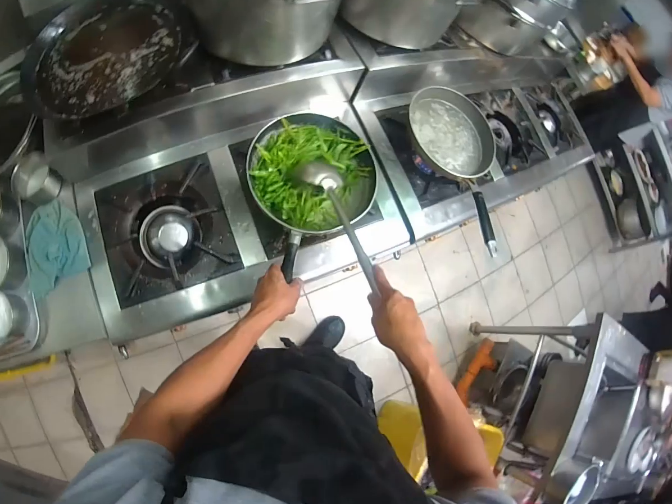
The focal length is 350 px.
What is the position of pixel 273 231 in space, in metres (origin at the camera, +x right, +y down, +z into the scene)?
(-0.143, -0.047, 0.781)

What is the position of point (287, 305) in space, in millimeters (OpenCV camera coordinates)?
(-82, 91, 580)

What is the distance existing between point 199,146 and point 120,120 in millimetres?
215

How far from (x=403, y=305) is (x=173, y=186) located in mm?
586

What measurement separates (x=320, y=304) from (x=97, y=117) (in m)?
1.168

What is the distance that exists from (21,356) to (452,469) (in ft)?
3.069

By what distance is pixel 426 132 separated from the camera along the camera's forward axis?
89.0cm

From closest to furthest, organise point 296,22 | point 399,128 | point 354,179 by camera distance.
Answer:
point 296,22 → point 354,179 → point 399,128

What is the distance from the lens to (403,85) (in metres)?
0.949

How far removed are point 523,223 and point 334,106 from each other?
1547 mm

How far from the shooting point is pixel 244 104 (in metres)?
0.813

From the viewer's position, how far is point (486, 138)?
96.1 cm

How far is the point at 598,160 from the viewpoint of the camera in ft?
6.408

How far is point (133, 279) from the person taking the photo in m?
0.668

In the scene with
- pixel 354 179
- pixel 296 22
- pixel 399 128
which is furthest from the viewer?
pixel 399 128

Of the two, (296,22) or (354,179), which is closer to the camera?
(296,22)

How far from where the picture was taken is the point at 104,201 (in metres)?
0.671

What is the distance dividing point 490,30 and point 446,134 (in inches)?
15.76

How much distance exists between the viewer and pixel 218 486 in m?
0.213

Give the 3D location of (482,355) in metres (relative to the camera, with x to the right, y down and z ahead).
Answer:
(0.698, 0.480, 1.470)

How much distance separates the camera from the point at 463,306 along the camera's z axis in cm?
168.3
